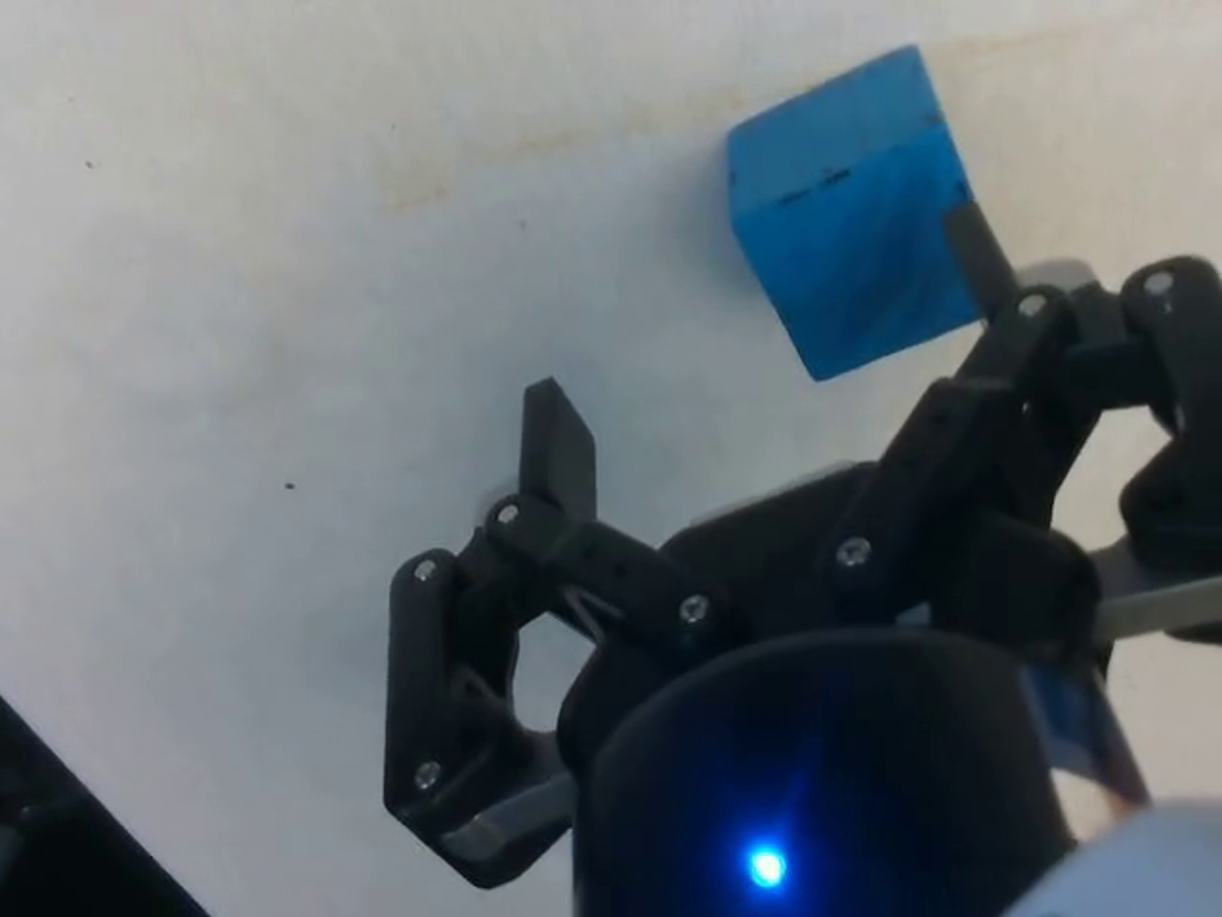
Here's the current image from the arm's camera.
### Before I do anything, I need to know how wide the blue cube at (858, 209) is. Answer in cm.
4.8 centimeters

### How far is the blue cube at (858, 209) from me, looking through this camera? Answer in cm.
25.0 centimeters

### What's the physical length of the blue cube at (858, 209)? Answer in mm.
68 millimeters

